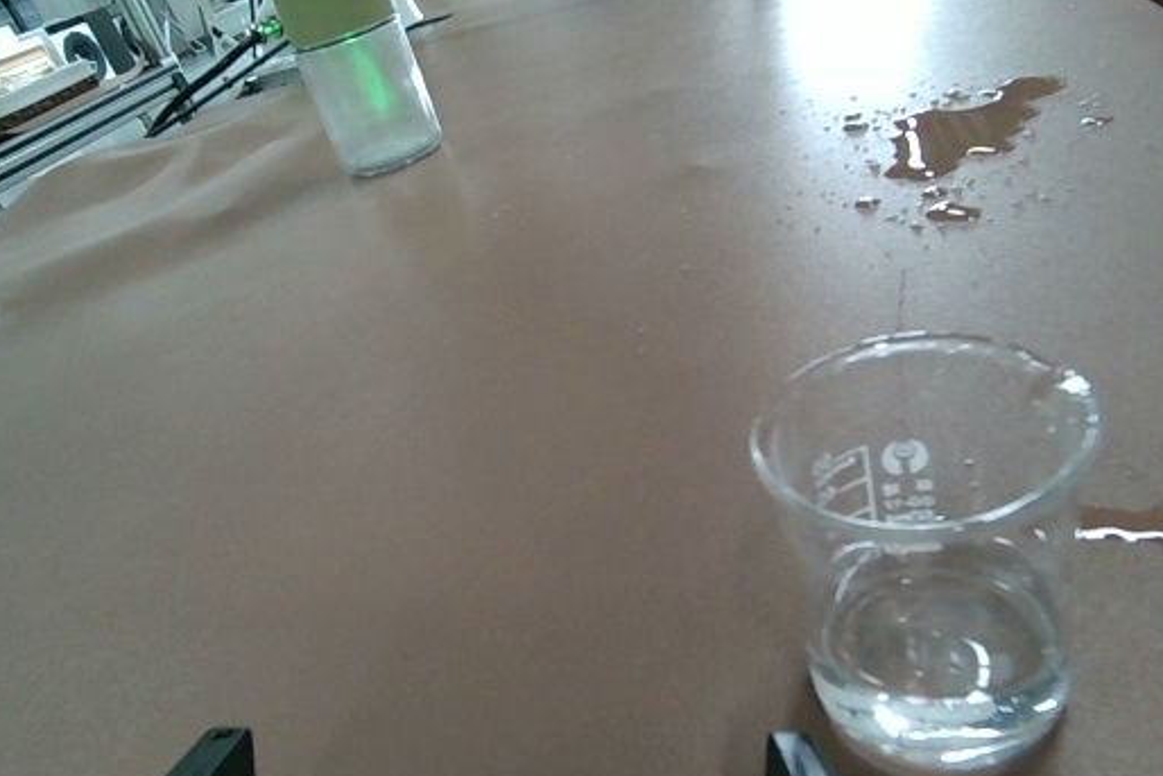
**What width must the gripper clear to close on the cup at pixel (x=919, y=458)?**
That'd be about 5.4 cm.

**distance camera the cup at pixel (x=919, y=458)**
Roughly 21.0 cm.

